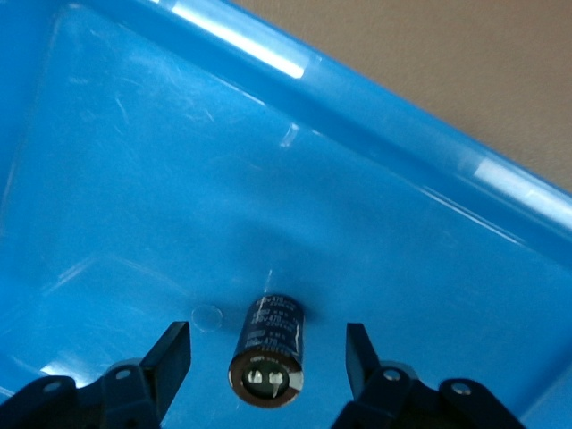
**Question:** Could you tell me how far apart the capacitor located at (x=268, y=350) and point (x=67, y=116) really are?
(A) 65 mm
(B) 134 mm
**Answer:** (B) 134 mm

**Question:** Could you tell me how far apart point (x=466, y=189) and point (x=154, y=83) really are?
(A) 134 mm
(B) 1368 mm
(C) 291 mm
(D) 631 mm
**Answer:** (A) 134 mm

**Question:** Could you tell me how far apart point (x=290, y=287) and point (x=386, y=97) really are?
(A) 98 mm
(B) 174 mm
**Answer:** (A) 98 mm

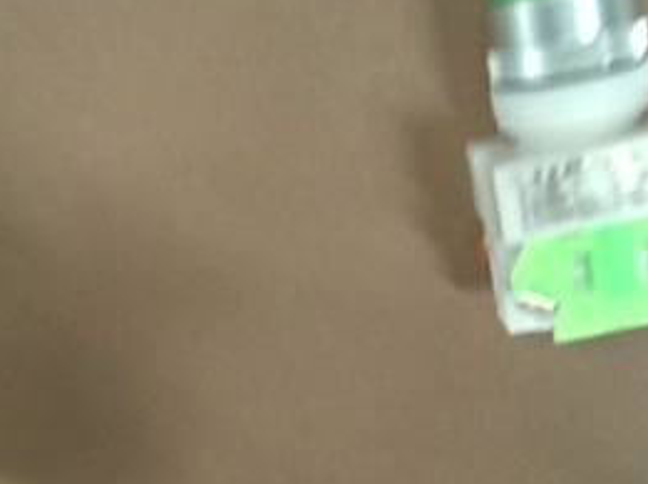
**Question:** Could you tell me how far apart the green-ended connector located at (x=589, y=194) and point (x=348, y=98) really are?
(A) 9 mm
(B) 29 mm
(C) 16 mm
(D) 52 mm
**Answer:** (D) 52 mm

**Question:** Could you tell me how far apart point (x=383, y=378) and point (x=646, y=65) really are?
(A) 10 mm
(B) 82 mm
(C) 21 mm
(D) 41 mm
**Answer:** (B) 82 mm

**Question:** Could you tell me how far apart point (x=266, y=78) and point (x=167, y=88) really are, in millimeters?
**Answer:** 20 mm.

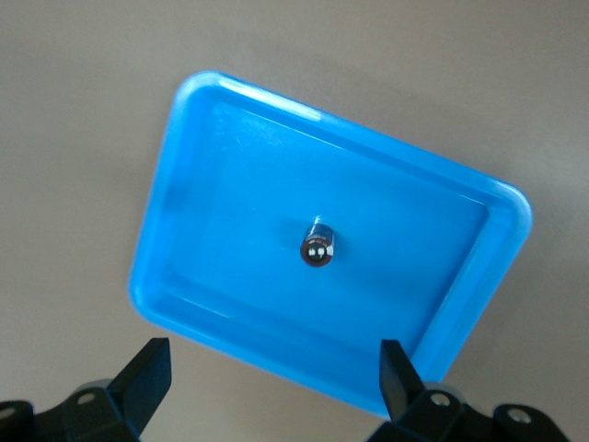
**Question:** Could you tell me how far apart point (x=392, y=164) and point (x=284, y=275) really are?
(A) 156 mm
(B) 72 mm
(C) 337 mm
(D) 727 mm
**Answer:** (A) 156 mm

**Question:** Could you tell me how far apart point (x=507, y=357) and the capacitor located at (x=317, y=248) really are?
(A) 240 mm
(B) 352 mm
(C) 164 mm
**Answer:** (A) 240 mm

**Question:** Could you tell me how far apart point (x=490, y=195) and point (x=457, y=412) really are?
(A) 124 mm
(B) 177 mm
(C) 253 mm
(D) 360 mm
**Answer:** (C) 253 mm

